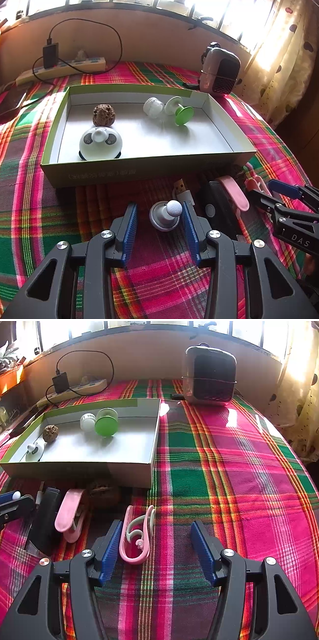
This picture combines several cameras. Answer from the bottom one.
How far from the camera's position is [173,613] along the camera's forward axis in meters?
0.078

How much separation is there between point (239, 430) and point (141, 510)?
0.716 ft

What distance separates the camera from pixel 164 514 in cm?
13.1

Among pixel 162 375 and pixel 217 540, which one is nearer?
pixel 217 540

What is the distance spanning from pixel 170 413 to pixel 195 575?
25.1 cm

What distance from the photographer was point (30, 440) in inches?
7.73

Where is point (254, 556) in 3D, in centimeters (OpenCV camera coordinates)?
(8.5, 6.7, 10.3)

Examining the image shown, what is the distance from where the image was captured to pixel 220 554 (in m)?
0.073

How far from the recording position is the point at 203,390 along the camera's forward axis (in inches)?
9.84

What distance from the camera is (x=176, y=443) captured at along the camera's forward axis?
0.642 feet

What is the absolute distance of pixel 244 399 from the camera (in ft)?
1.235

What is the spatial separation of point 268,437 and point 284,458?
61 millimetres

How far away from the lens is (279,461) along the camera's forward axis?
18.4 cm

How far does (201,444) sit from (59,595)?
0.215m

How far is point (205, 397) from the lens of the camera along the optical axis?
26.3 centimetres

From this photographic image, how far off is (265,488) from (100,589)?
0.655 feet

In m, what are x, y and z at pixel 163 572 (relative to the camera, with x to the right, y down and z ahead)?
(0.003, 0.070, 0.100)

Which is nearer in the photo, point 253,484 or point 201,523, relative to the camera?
point 201,523

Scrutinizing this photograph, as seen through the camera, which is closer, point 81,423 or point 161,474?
point 161,474

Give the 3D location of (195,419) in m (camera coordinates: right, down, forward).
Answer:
(0.063, -0.107, 0.243)

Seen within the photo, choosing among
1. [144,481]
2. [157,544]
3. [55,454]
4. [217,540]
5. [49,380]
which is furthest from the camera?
[49,380]

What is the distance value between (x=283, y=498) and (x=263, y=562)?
129mm

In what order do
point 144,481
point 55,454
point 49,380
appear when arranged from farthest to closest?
point 49,380, point 55,454, point 144,481
